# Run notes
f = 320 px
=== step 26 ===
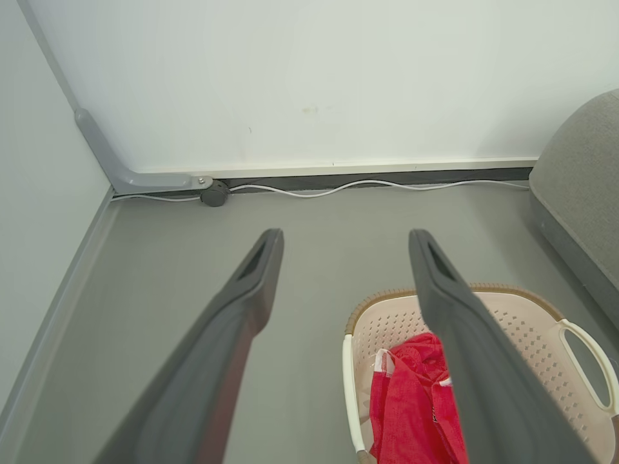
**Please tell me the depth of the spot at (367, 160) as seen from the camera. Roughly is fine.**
The spot at (367, 160) sits about 26 inches away.

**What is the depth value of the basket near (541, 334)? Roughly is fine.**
The basket near (541, 334) sits about 14 inches away.

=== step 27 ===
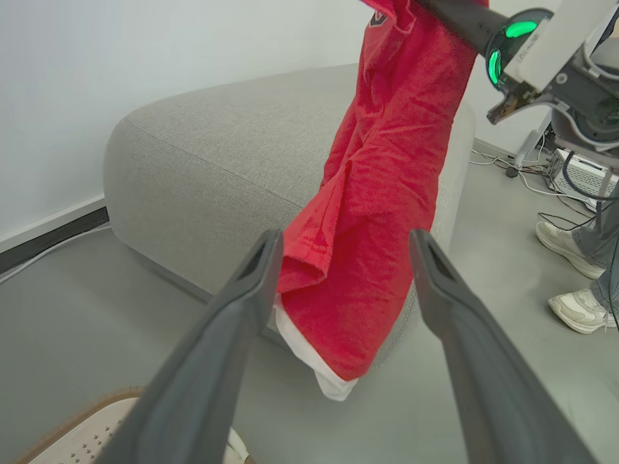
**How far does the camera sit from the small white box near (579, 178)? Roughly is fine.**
That's 46 inches.

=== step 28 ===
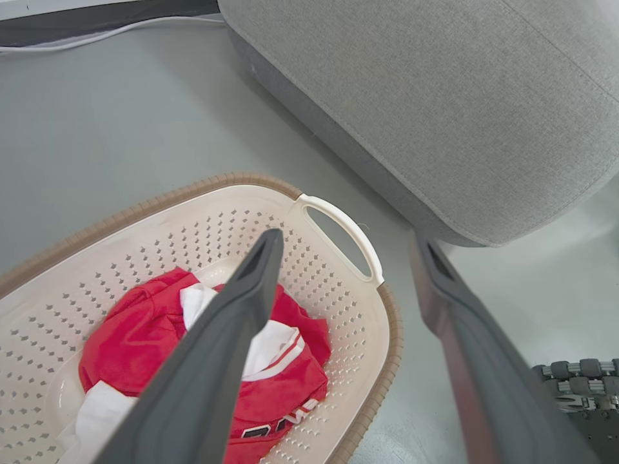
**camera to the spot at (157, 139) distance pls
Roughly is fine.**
16 inches, roughly.

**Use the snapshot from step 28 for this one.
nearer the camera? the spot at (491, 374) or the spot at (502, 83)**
Closer: the spot at (491, 374)

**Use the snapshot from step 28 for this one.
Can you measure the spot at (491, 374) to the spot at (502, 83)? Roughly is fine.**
It's about 11 inches.

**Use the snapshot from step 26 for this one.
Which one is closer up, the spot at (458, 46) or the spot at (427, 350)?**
Pretty sure it's the spot at (427, 350).

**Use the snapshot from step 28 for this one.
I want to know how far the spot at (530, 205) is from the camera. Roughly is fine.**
It's 12 inches away.

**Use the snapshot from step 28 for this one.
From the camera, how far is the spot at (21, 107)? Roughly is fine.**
About 14 inches from the camera.

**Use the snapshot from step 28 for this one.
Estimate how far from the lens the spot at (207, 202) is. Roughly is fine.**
It's roughly 10 inches from the lens.

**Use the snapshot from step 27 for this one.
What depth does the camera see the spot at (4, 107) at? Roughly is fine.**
I'd say 17 inches.

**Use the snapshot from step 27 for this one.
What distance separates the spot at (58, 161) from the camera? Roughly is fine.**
Approximately 21 inches.

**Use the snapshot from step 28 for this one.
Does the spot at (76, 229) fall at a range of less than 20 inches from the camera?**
yes

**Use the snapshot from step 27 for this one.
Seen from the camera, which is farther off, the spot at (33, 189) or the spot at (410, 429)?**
the spot at (33, 189)

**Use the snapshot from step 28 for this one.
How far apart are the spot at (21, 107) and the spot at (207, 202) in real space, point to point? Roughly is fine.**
They're about 11 inches apart.

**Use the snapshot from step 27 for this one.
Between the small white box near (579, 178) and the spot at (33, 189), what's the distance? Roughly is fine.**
Roughly 67 inches.

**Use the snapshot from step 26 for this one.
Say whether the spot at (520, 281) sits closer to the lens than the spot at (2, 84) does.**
no

